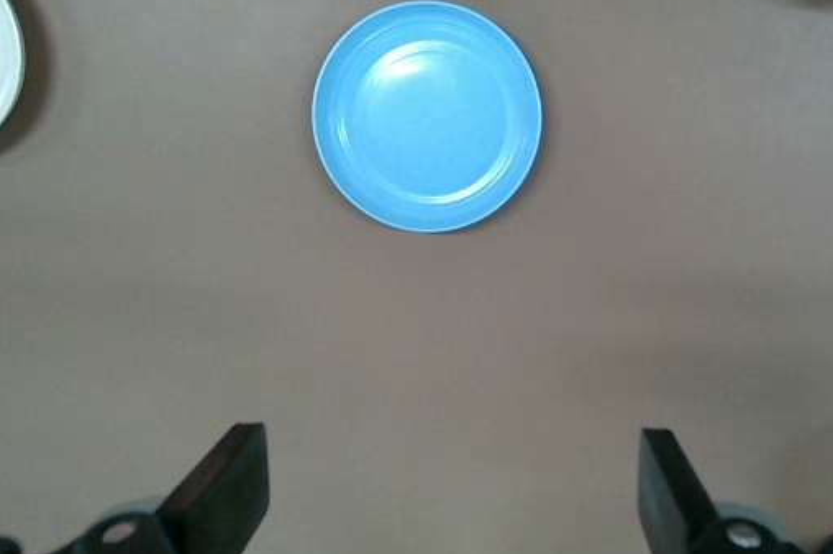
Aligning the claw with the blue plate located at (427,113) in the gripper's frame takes 51 mm to the left and 100 mm up.
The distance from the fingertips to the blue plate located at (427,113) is 428 mm.
